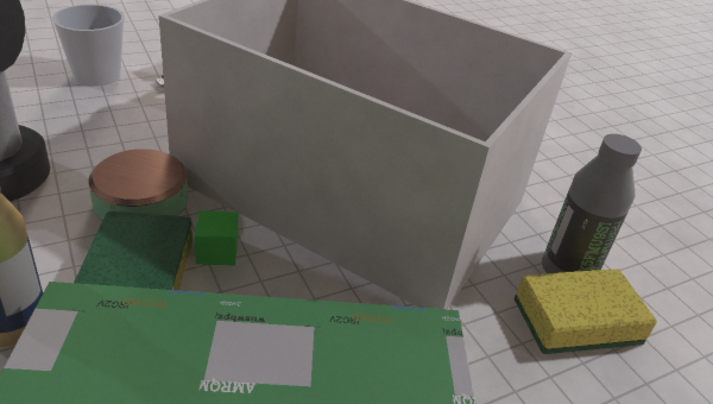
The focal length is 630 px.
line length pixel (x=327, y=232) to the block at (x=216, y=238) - 9.3 centimeters.
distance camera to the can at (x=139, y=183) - 56.1 centimeters.
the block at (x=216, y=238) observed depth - 52.3 centimeters.
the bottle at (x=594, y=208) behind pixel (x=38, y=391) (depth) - 14.6 centimeters.
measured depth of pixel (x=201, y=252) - 53.1 centimeters.
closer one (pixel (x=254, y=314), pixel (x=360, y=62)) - Pixel (x=254, y=314).
